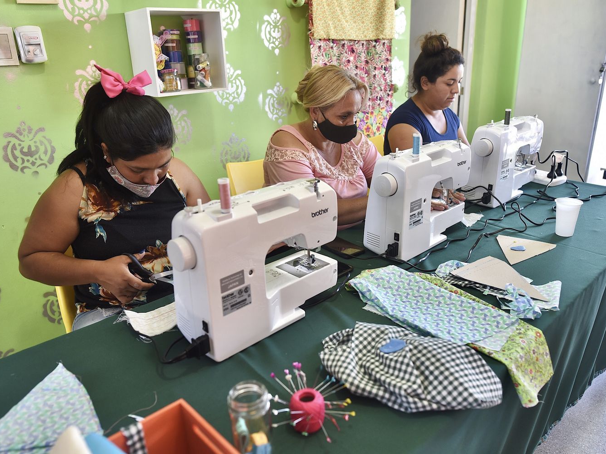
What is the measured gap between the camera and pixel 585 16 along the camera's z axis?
3522 millimetres

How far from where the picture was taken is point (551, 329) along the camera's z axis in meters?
1.09

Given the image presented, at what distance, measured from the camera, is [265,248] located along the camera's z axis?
104 cm

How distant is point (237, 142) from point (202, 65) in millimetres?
502

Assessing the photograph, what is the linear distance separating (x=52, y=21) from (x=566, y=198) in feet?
7.36

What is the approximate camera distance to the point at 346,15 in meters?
2.91

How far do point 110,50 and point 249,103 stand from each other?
0.80 meters

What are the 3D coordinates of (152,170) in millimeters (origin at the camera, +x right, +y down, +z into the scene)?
(-465, -173, 1382)

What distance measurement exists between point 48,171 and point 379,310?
1.67m

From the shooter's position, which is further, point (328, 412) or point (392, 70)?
point (392, 70)

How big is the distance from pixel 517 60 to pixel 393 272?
396cm

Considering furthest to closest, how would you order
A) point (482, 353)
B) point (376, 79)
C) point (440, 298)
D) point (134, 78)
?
point (376, 79), point (134, 78), point (440, 298), point (482, 353)

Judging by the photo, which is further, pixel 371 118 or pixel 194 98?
pixel 371 118

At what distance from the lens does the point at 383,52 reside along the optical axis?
320 cm

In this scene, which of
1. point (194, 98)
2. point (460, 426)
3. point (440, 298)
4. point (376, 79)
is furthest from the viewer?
point (376, 79)

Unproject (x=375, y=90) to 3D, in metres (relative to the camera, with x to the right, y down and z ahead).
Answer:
(0.54, -1.01, 3.26)

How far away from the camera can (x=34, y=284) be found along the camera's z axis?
2112 mm

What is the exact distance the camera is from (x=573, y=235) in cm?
159

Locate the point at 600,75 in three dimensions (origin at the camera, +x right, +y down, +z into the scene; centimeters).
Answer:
(243, -124, 355)

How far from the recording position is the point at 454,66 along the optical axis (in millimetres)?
2135

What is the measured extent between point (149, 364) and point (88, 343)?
195mm

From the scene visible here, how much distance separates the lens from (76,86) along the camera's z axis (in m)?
2.02

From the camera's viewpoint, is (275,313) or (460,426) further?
(275,313)
